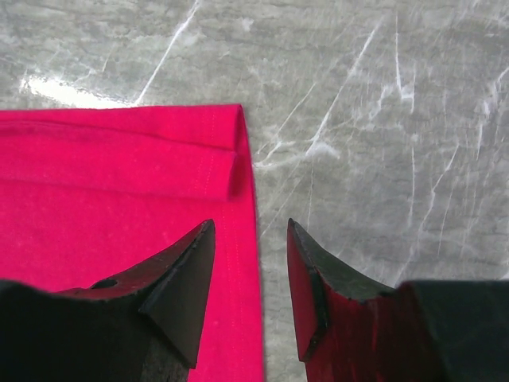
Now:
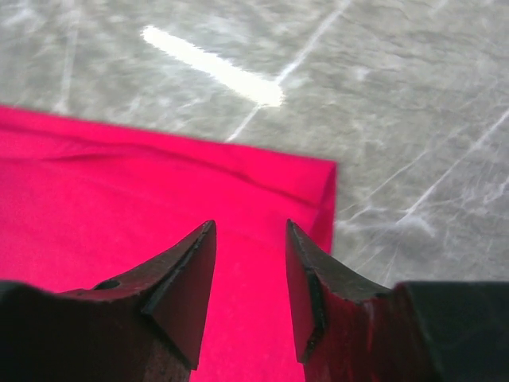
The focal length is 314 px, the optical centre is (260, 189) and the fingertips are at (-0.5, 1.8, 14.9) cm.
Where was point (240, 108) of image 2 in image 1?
[139, 72]
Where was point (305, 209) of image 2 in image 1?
[222, 155]
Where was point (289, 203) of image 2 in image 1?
[205, 152]
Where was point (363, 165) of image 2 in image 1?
[266, 106]
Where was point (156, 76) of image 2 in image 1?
[41, 52]
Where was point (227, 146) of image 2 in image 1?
[134, 110]
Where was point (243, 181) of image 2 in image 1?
[156, 140]
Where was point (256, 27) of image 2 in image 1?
out of view
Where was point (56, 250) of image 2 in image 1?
out of view
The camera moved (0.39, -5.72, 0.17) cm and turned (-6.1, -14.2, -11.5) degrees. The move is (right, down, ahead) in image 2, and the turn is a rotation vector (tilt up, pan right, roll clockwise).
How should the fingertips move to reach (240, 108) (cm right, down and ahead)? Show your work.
Same point in image 1: (139, 72)
Lens distortion: small
Corrected for the turn = (139, 72) rotated by (6.1, 14.2, 11.5) degrees = (246, 25)
Parallax in y = 25 − 108 = -83 px
Pixels from centre = 25 − 189 = -164 px
Depth = (focal length × move down − pixels from centre × move ahead) / parallax = (314 × (-5.72) − (-164) × 0.17) / (-83) = (-1796.08 − (-27.88)) / (-83) = -1768.2 / (-83) = 21.3 cm
Right of the camera = (x − centre x) × depth / focal length = (240 − 260) × 21.3 / 314 = -1.4 cm
Down from the camera = (y − centre y) × depth / focal length = (108 − 189) × 21.3 / 314 = -5.5 cm
From the fingertips = (right, down, depth) − fingertips = (-1.4, -5.5, 21.3) − (-0.5, 1.8, 14.9) = (-0.9, -7.3, 6.4) cm
Between the fingers? no
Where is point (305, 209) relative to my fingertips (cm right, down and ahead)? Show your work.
Same point in image 1: (222, 155)
Lens distortion: small
Corrected for the turn = (222, 155) rotated by (6.1, 14.2, 11.5) degrees = (311, 121)
Parallax in y = 121 − 209 = -88 px
Pixels from centre = 121 − 189 = -68 px
Depth = (focal length × move down − pixels from centre × move ahead) / parallax = (314 × (-5.72) − (-68) × 0.17) / (-88) = (-1796.08 − (-11.56)) / (-88) = -1784.52 / (-88) = 20.3 cm
Right of the camera = (x − centre x) × depth / focal length = (305 − 260) × 20.3 / 314 = 2.9 cm
Down from the camera = (y − centre y) × depth / focal length = (209 − 189) × 20.3 / 314 = 1.3 cm
From the fingertips = (right, down, depth) − fingertips = (2.9, 1.3, 20.3) − (-0.5, 1.8, 14.9) = (3.4, -0.5, 5.4) cm
Between the fingers? no
